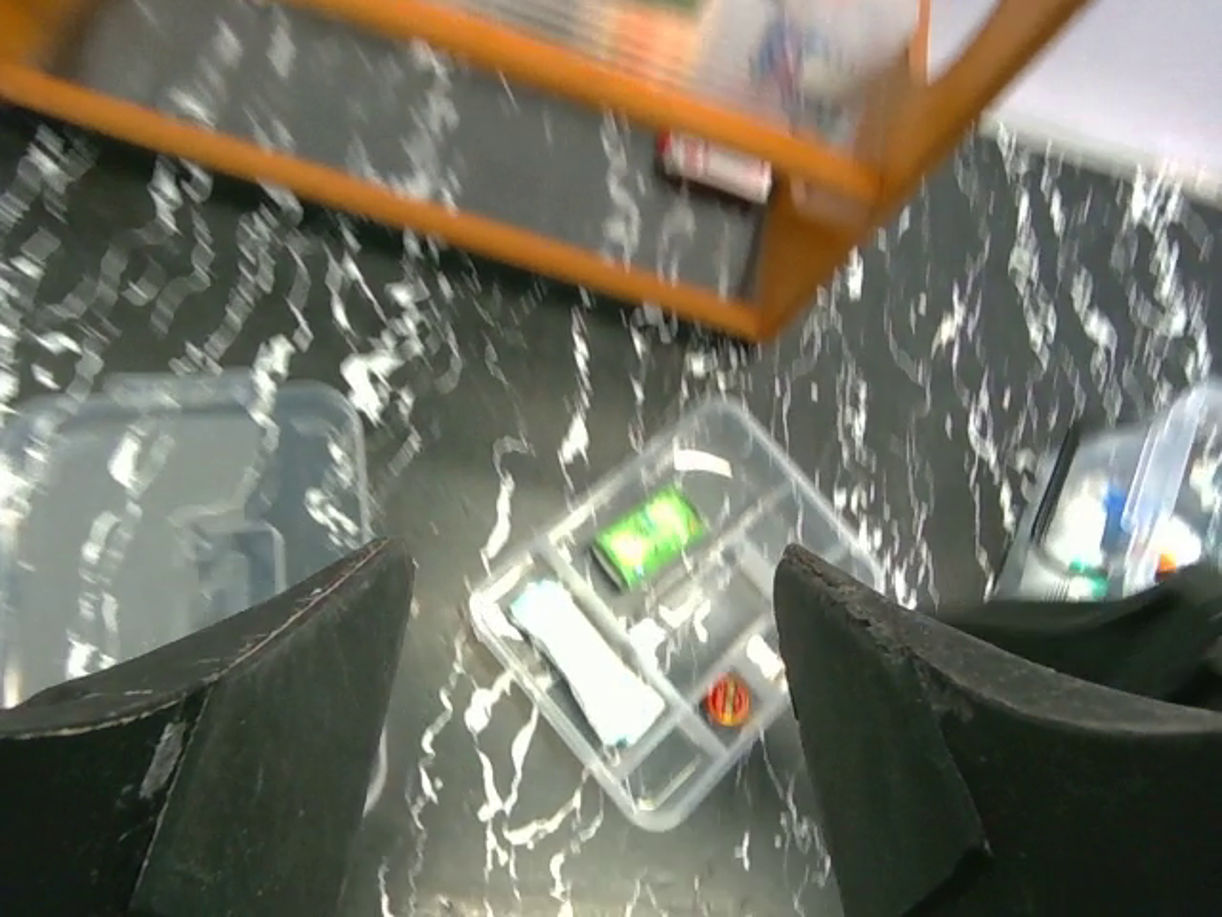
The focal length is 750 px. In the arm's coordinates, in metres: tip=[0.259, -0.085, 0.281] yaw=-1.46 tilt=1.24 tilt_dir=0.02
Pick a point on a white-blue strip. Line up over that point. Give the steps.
White-blue strip: at (585, 661)
Spot straight below the gripper: (469, 670)
Offset right in the picture ~ 0.061 m
Offset up in the picture ~ 0.006 m
Picture right, in the arm's axes = (cos(yaw), sin(yaw)) = (cos(-1.46), sin(-1.46)) = (0.111, -0.994)
Picture up, in the arm's axes = (-sin(yaw), cos(yaw)) = (0.994, 0.111)
Move = offset right * picture right + offset up * picture up = 0.061 * (0.111, -0.994) + 0.006 * (0.994, 0.111) = (0.013, -0.060) m
Goal = tip + move = (0.259, -0.085) + (0.013, -0.060) = (0.272, -0.145) m
Length of the move = sqrt(0.013**2 + (-0.060)**2) = 0.061 m
Lined up to begin with (within 0.02 m)? 0.061 >= 0.02, so no
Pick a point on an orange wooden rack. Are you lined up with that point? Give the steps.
Orange wooden rack: at (545, 243)
Spot straight below the gripper: (469, 670)
Offset right in the picture ~ 0.027 m
Offset up in the picture ~ 0.253 m
Picture right, in the arm's axes = (cos(yaw), sin(yaw)) = (cos(-1.46), sin(-1.46)) = (0.111, -0.994)
Picture up, in the arm's axes = (-sin(yaw), cos(yaw)) = (0.994, 0.111)
Move = offset right * picture right + offset up * picture up = 0.027 * (0.111, -0.994) + 0.253 * (0.994, 0.111) = (0.254, 0.001) m
Goal = tip + move = (0.259, -0.085) + (0.254, 0.001) = (0.513, -0.084) m
Length of the move = sqrt(0.254**2 + 0.001**2) = 0.254 m
Lined up (within 0.02 m)? 0.254 >= 0.02, so no
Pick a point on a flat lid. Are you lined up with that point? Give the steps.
Flat lid: at (168, 503)
Spot straight below the gripper: (469, 670)
Offset right in the picture ~ -0.160 m
Offset up in the picture ~ 0.079 m
Picture right, in the arm's axes = (cos(yaw), sin(yaw)) = (cos(-1.46), sin(-1.46)) = (0.111, -0.994)
Picture up, in the arm's axes = (-sin(yaw), cos(yaw)) = (0.994, 0.111)
Move = offset right * picture right + offset up * picture up = -0.160 * (0.111, -0.994) + 0.079 * (0.994, 0.111) = (0.061, 0.168) m
Goal = tip + move = (0.259, -0.085) + (0.061, 0.168) = (0.320, 0.083) m
Length of the move = sqrt(0.061**2 + 0.168**2) = 0.179 m
Lined up (within 0.02 m)? 0.179 >= 0.02, so no
